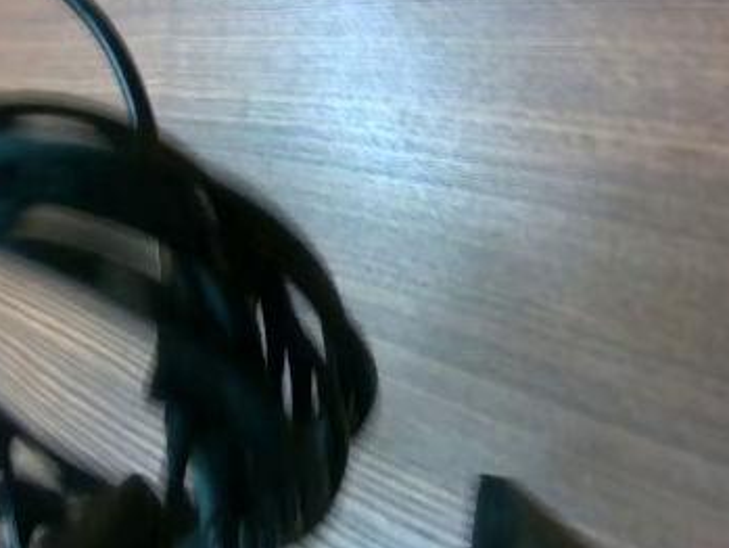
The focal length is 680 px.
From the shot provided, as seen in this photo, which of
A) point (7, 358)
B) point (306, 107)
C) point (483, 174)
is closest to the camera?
point (483, 174)

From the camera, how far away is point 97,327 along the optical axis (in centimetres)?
38.6

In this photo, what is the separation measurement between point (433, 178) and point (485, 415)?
0.089 meters

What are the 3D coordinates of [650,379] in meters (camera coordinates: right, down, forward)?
(0.089, 0.033, 0.217)

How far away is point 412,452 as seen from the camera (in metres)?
0.266

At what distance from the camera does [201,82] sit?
332 mm

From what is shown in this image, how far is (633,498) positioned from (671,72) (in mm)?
133

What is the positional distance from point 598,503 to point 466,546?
5.4cm

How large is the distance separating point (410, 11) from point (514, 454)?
17.0 cm

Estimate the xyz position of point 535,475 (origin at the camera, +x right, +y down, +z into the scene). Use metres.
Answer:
(0.058, 0.069, 0.239)

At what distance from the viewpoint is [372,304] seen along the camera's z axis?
0.275 metres

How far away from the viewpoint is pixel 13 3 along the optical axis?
43.7 centimetres

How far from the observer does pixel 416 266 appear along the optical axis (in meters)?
0.263

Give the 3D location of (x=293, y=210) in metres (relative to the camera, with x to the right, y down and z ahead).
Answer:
(-0.032, -0.028, 0.298)

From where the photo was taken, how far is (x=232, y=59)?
12.54 inches

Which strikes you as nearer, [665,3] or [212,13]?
[665,3]

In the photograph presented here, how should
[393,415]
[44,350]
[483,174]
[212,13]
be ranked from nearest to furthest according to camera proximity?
[483,174]
[393,415]
[212,13]
[44,350]

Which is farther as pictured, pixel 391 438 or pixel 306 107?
pixel 306 107

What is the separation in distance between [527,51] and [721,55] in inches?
2.37

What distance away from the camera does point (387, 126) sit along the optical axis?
0.269 metres

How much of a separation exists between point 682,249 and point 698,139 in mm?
33

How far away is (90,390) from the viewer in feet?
1.284
